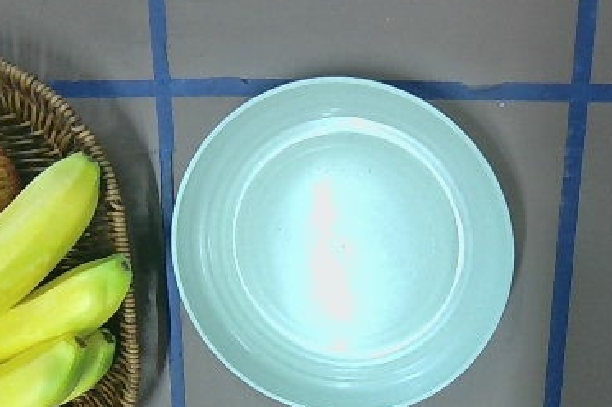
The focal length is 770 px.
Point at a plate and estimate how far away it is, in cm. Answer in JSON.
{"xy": [342, 250], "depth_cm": 45.4}
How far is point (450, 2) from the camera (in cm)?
41.5
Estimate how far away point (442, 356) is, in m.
0.450
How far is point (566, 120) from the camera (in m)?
0.421
